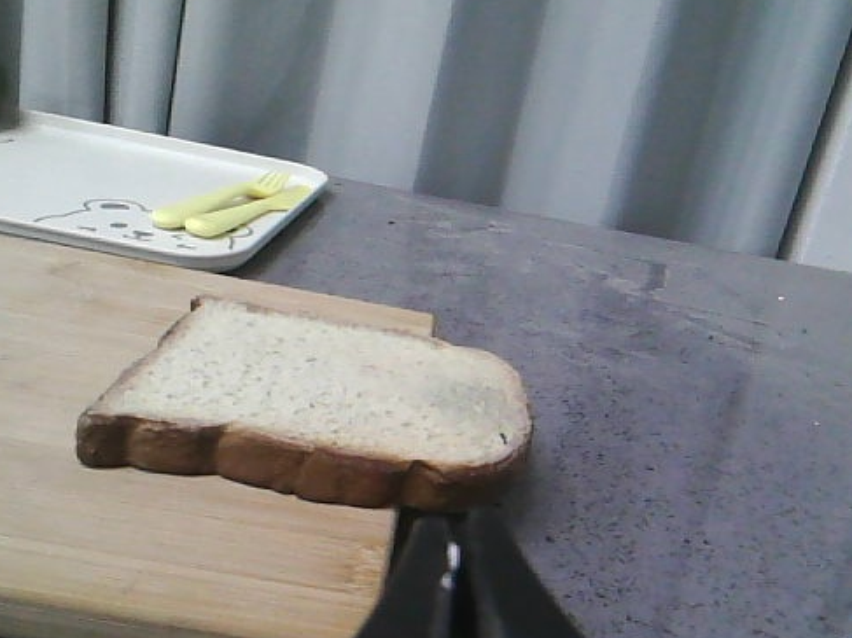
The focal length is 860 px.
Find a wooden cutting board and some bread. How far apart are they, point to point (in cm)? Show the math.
Wooden cutting board: pixel (56, 471), depth ≈ 25.5 cm
Bread: pixel (319, 402), depth ≈ 28.8 cm
Difference in the image plane ≈ 7.4 cm
Depth difference = 28.8 - 25.5 = 3.3 cm
Total distance = sqrt(difference in the image plane^2 + depth difference^2) = sqrt(7.4^2 + 3.3^2) = 8.1 cm
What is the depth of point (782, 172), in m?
0.737
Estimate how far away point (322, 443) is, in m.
0.264
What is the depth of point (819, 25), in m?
0.692
